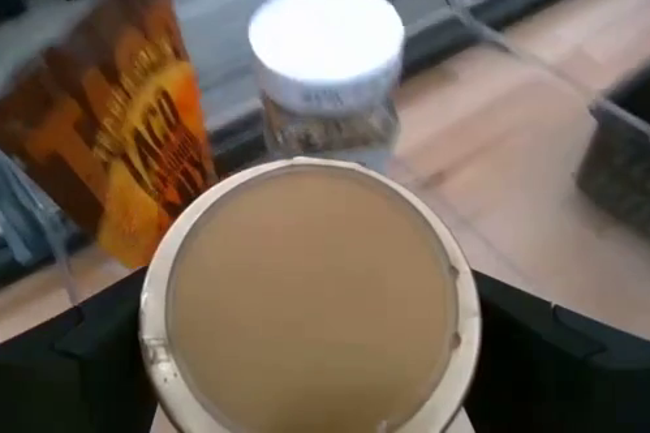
To make the tan-lid jar near [301, 291] as far from the camera as the white-lid jar near [327, 60], which way would the tan-lid jar near [301, 291] need to move, away from the camera or toward the camera?
away from the camera
If the image were displayed upside down on a monitor, which of the tan-lid jar near [301, 291] or the white-lid jar near [327, 60] would a viewer see further down the screen?
the white-lid jar
Suppose the lens is sharp at the distance of the white-lid jar near [327, 60]. Is the tan-lid jar near [301, 291] blurry from being behind the focus or in front of the focus?
in front of the focus
If you swept your eyes down from the top edge of the picture, which of the orange packet near [125, 134] or the tan-lid jar near [301, 291] would you come to first?
the orange packet
To put the orange packet near [125, 134] on the opposite side of the white-lid jar near [327, 60] in the camera's view, should it be moved left or right?
right
Suppose the white-lid jar near [327, 60] is rotated so it points at the orange packet near [125, 134]. Does it then point right or left in the camera's view?
left
